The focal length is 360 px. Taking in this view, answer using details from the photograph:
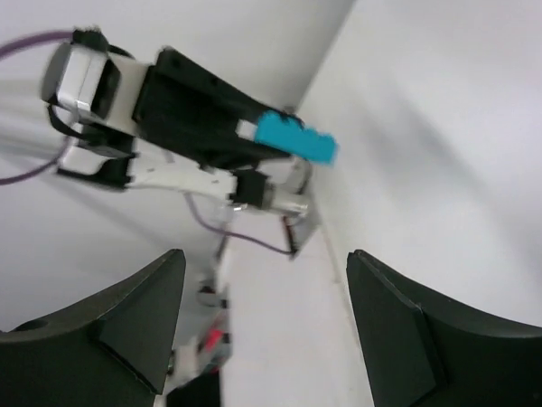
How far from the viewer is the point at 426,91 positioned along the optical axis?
50.0 centimetres

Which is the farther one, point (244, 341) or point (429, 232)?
point (244, 341)

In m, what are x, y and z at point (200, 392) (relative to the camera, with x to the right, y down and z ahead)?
(-0.214, 0.578, 1.075)

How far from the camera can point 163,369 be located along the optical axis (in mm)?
120

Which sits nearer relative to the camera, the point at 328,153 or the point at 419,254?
the point at 328,153

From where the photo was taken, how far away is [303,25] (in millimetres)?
842

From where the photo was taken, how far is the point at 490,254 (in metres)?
0.37

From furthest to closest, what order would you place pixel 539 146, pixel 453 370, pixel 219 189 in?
1. pixel 219 189
2. pixel 539 146
3. pixel 453 370

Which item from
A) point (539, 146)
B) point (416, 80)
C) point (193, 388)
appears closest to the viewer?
point (539, 146)

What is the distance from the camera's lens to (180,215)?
1208mm

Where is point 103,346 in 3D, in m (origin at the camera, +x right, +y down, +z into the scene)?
(-0.036, 0.031, 0.076)

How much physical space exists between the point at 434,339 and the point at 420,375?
1.2cm

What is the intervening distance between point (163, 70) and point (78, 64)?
0.06m

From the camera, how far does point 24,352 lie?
0.05m

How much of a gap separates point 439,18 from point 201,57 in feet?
1.81

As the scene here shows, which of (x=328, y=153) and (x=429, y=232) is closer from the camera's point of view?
(x=328, y=153)

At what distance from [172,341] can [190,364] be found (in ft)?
3.84

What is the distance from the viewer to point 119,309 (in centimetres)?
8.6

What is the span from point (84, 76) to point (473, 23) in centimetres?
45.9

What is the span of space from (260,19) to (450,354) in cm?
88.3

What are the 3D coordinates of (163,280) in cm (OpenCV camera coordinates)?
(-3.6, 2.6, 12.0)

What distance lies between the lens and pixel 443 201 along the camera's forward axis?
436 mm

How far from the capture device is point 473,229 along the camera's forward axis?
39.1 cm
